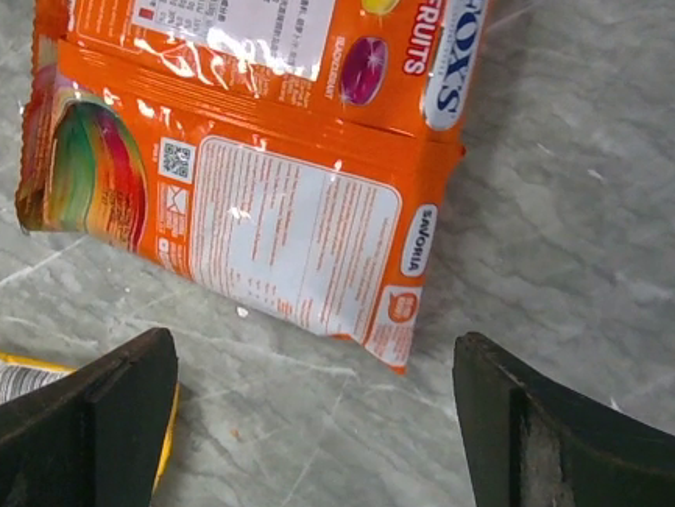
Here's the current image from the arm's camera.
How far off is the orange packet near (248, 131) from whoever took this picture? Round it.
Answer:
About 18 centimeters
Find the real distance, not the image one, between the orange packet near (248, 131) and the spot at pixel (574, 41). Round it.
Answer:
About 10 centimeters
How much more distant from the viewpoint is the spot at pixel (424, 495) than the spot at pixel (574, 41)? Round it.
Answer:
About 4 centimeters
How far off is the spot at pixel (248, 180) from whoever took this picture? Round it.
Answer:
About 18 centimeters
